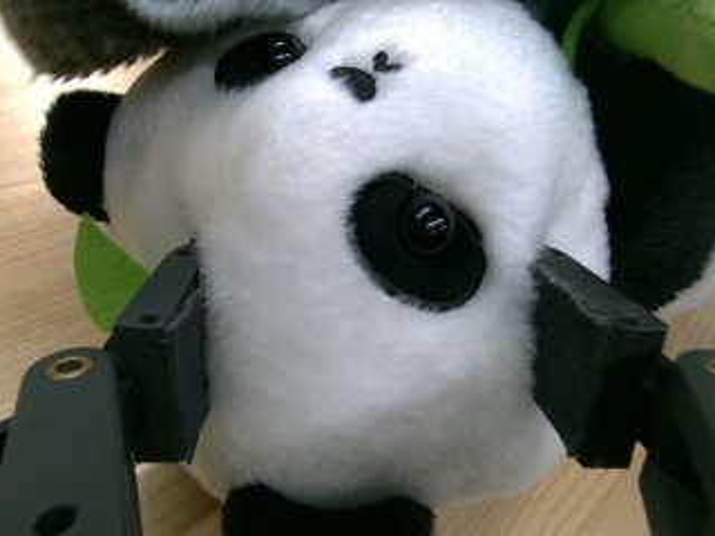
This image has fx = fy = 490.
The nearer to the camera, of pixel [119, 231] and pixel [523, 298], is pixel [523, 298].
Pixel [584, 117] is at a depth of 9 cm.
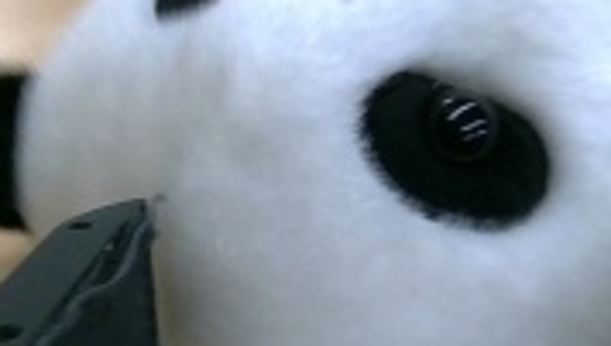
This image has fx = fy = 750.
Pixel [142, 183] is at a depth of 12 cm.
